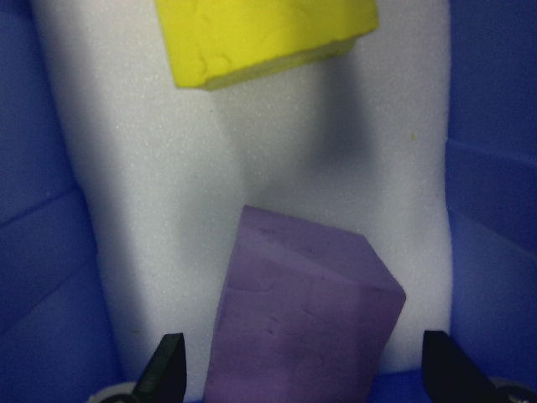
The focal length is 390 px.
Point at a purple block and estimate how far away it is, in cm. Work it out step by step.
Pixel: (302, 322)
Edges: (220, 302), (385, 344)
Size in the image = sqrt((385 - 220)^2 + (344 - 302)^2) = 170 px
Actual size: about 6.0 cm
Distance from the camera = focal length * actual size / size in the image = 390 * 6.0 / 170 = 13.8 cm
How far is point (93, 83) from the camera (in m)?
0.166
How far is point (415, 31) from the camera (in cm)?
16.4
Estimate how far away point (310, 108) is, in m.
0.172
